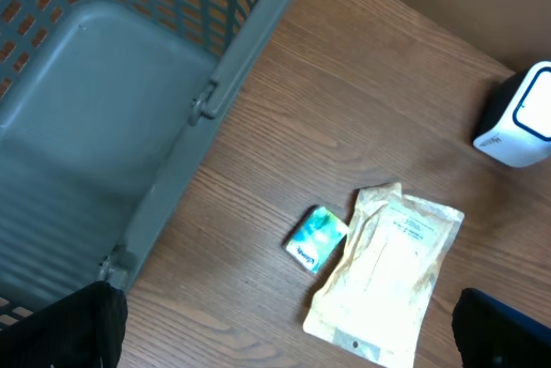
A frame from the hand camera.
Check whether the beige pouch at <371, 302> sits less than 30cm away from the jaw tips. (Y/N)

N

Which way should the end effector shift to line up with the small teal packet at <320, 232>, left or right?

Right

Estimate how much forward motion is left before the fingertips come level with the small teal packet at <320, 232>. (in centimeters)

29.5cm

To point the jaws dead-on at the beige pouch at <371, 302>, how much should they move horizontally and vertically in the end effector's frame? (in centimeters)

Right by 10.8cm, down by 25.7cm

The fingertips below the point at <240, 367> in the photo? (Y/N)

N

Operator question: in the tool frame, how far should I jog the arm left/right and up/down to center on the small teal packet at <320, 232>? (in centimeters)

Right by 4.5cm, down by 18.0cm

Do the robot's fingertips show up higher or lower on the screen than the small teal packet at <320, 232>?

Lower

